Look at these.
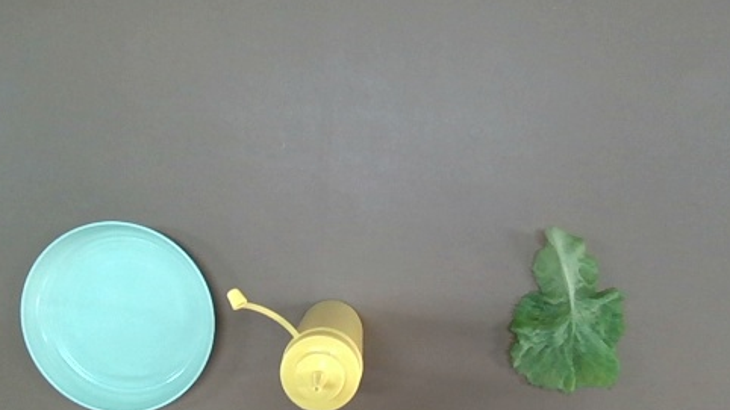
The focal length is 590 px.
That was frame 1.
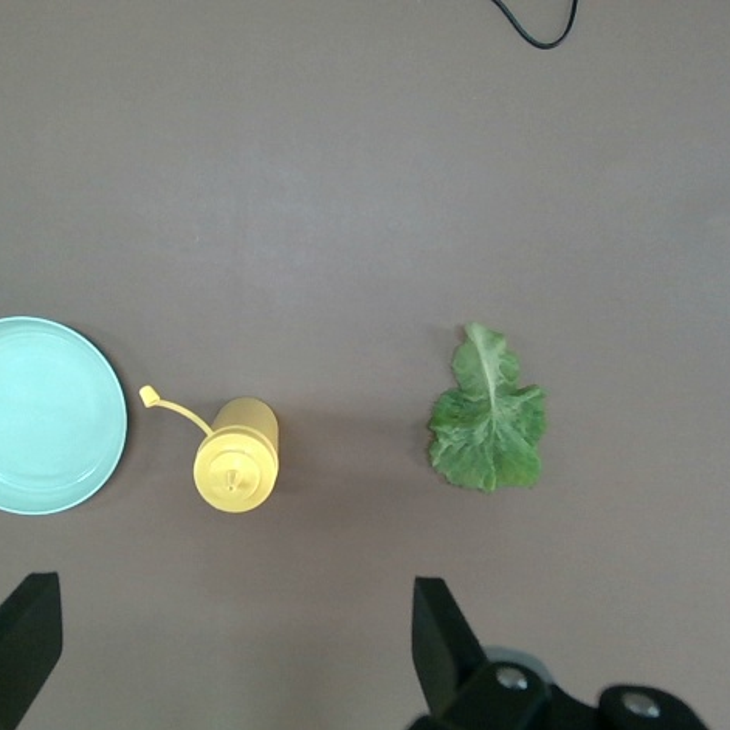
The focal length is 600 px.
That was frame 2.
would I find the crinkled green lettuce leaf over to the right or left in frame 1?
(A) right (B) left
A
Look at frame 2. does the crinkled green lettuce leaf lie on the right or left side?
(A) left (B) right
B
